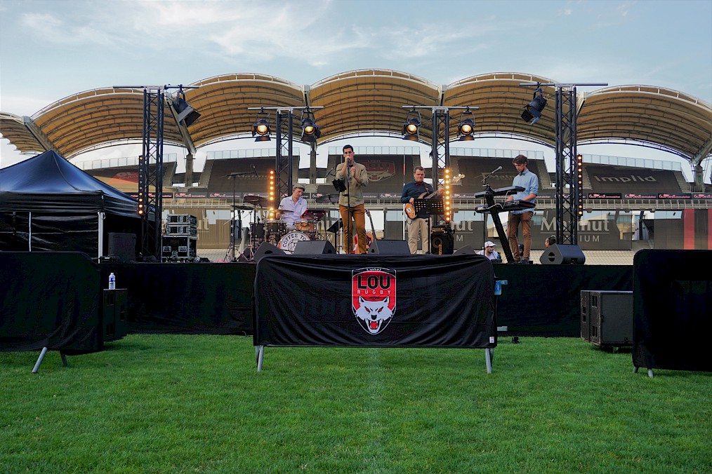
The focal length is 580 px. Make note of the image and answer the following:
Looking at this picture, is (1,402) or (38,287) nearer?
(1,402)

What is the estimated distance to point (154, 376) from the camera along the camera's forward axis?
5020 mm

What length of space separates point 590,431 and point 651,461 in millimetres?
549

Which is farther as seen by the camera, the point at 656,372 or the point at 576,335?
the point at 576,335

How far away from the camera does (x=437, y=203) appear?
10500 millimetres

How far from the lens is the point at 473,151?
41656mm

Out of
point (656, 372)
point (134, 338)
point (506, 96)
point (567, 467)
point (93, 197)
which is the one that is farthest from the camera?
point (506, 96)

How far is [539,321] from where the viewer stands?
8188 mm

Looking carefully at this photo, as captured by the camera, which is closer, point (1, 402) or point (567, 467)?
point (567, 467)

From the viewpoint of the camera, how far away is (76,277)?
5.43m

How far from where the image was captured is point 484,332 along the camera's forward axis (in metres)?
5.35

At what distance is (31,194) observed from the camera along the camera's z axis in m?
12.6

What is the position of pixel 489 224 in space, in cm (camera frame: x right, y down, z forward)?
(754, -70, 3272)

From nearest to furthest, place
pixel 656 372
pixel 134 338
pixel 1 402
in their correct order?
pixel 1 402 → pixel 656 372 → pixel 134 338

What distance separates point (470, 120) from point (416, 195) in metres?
9.92

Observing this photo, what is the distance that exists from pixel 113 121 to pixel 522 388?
34.3 m

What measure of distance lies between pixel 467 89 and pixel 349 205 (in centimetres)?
2173

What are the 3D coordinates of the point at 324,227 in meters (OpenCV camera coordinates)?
(-1.57, -0.48, 29.03)

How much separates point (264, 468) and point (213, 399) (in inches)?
59.4

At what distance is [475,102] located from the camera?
102 ft

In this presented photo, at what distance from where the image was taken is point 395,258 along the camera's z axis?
539 cm

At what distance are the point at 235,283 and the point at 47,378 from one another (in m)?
3.54

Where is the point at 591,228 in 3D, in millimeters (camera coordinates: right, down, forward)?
(12920, -443, 31656)
